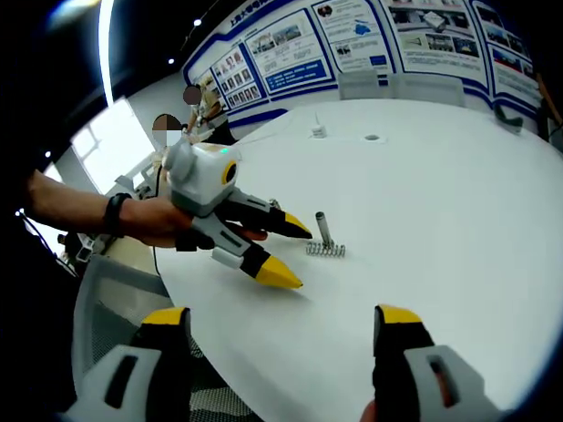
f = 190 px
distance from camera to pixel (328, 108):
0.89 m
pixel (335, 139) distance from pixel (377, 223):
0.36 m
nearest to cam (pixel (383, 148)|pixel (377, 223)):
pixel (377, 223)
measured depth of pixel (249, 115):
3.24 m
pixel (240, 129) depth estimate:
3.71 m
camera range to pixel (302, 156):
0.51 m
